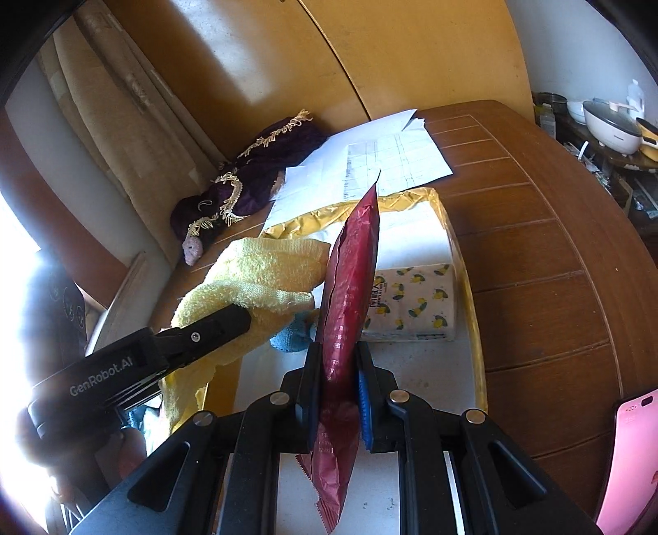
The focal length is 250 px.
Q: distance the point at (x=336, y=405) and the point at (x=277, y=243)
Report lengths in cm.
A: Close to 11.9 cm.
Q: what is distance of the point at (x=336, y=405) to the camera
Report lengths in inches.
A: The camera is 3.6 in from the point at (x=336, y=405).
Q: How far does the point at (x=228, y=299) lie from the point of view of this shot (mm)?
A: I'd say 140 mm.
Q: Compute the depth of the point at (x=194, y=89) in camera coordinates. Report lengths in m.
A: It's 0.428 m away.
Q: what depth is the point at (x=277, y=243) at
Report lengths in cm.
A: It's 17.4 cm away.
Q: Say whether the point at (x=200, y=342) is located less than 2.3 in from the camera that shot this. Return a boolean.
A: False
